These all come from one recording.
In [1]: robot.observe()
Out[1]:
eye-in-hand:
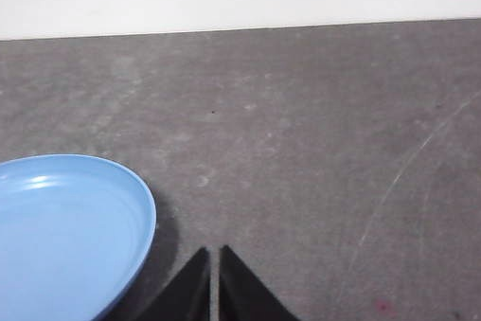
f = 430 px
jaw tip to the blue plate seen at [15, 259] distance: 222 millimetres
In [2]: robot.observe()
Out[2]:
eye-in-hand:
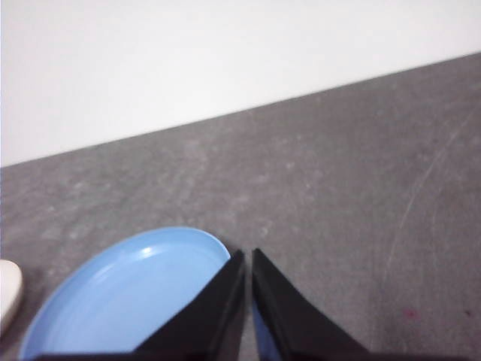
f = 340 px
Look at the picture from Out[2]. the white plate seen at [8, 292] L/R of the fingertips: left
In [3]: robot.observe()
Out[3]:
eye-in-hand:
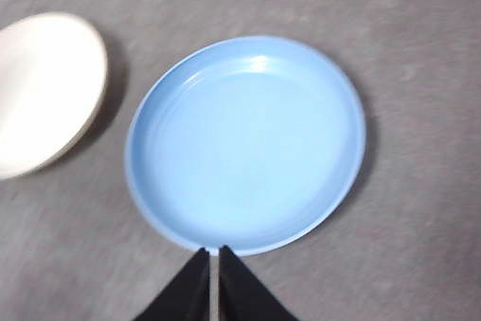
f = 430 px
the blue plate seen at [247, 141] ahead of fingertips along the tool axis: 248 millimetres
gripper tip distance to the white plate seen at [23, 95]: 424 millimetres
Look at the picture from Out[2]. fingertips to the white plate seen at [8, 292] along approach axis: 217 millimetres
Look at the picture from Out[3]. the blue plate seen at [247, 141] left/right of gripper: right
